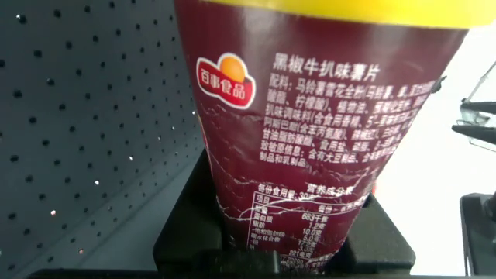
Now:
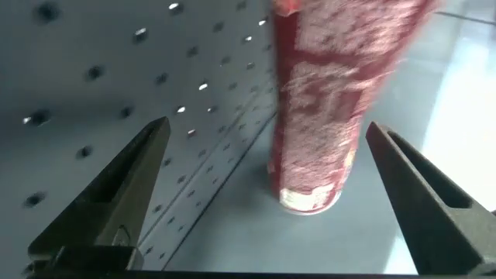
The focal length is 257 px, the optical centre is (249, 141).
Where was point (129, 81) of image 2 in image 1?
[86, 134]
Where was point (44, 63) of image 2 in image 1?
[57, 123]
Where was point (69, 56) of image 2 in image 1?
[65, 122]
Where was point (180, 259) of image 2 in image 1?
[93, 254]
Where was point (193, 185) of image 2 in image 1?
[112, 201]
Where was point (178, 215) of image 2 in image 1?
[98, 219]
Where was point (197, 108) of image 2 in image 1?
[120, 153]
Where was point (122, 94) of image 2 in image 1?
[82, 139]
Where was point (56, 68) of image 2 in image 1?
[60, 125]
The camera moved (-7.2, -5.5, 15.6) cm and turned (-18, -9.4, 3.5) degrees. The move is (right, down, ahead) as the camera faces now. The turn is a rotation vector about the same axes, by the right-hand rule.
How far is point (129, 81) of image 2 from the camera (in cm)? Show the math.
Same point in image 1: (86, 134)
Lens distortion: small
Corrected for the turn = (86, 134) rotated by (18, 9.4, -3.5) degrees = (131, 63)
Shift in y = 63 - 81 = -18 px
Pixels from centre = 63 - 141 = -78 px
Depth = (focal length * move down - pixels from centre * move ahead) / shift = (257 * (-5.5) - (-78) * 15.6) / (-18) = (-1413.5 - (-1216.8)) / (-18) = -196.7 / (-18) = 10.9 cm
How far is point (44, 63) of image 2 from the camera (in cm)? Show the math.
Same point in image 1: (57, 123)
Lens distortion: small
Corrected for the turn = (57, 123) rotated by (18, 9.4, -3.5) degrees = (104, 54)
Shift in x = 104 - 44 = 60 px
Pixels from centre = 104 - 249 = -145 px
Depth = (focal length * move right - pixels from centre * move ahead) / shift = (257 * (-7.2) - (-145) * 15.6) / 60 = (-1850.4 - (-2262)) / 60 = 411.6 / 60 = 6.9 cm
